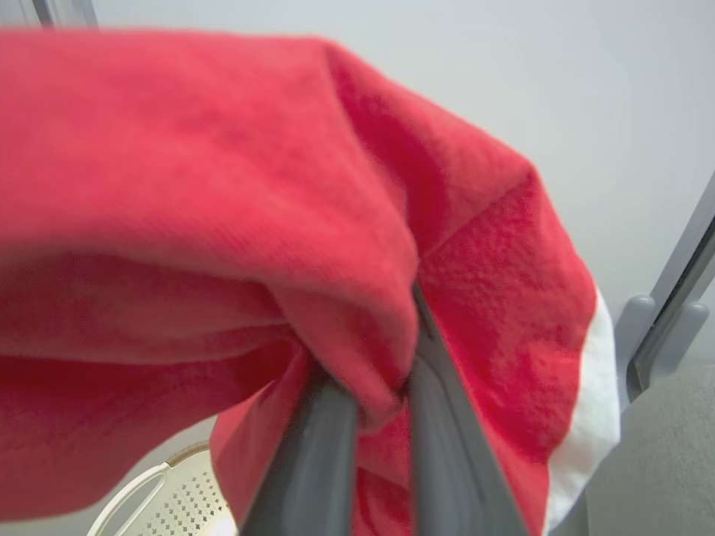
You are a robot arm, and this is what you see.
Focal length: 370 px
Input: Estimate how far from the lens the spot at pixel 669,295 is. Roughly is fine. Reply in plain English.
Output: The spot at pixel 669,295 sits about 53 cm away.
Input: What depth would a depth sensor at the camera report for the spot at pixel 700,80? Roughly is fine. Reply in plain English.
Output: The depth is 38 cm.
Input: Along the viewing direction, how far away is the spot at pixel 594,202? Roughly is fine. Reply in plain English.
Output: The depth is 49 cm.
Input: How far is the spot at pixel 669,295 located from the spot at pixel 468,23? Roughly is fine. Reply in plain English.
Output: ~51 cm
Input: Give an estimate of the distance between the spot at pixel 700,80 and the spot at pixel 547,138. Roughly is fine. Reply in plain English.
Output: My estimate is 18 cm.
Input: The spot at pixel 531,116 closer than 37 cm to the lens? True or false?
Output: False
